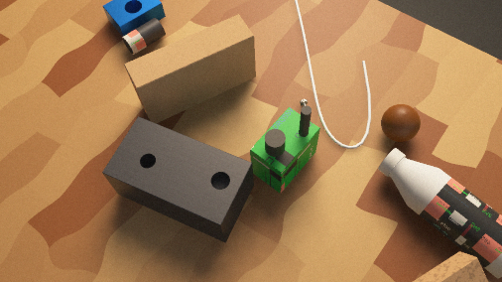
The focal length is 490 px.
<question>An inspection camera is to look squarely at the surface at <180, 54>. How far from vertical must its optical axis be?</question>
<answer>0°</answer>
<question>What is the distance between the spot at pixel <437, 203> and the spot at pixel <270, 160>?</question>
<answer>17.0 centimeters</answer>
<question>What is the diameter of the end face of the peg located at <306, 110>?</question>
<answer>1.0 centimeters</answer>
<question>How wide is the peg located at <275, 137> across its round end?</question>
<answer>2.1 centimeters</answer>
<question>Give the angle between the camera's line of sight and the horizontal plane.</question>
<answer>63°</answer>
